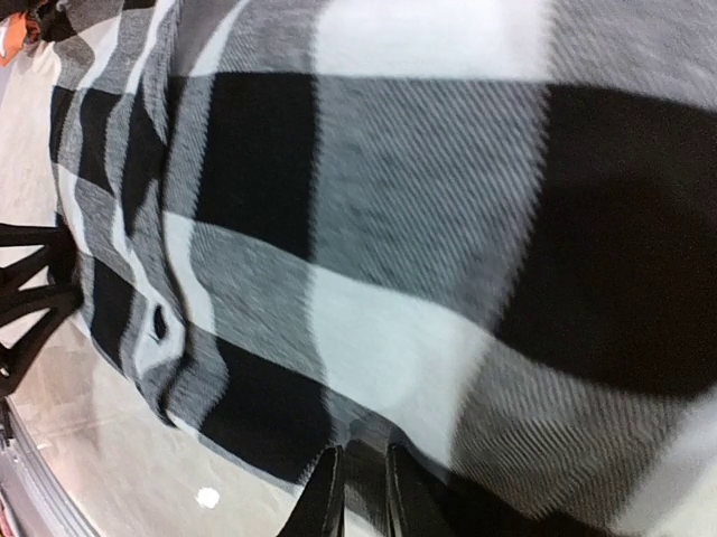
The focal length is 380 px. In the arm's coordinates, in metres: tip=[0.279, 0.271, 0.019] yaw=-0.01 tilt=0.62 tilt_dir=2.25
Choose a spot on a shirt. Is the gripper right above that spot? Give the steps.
Shirt: at (426, 224)
Spot straight below the gripper: (364, 463)
Gap right in the image ≈ 0.021 m
Gap up in the image ≈ 0.060 m
Image right, in the arm's axes = (cos(yaw), sin(yaw)) = (cos(-0.01), sin(-0.01)) = (1.000, -0.010)
Image up, in the arm's axes = (-sin(yaw), cos(yaw)) = (0.010, 1.000)
Move = gap right * image right + gap up * image up = 0.021 * (1.000, -0.010) + 0.060 * (0.010, 1.000) = (0.022, 0.060) m
Goal = tip + move = (0.279, 0.271) + (0.022, 0.060) = (0.301, 0.331) m
Distance to move = sqrt(0.022^2 + 0.060^2) = 0.064 m
Lined up (within 0.02 m)? 0.064 >= 0.02, so no
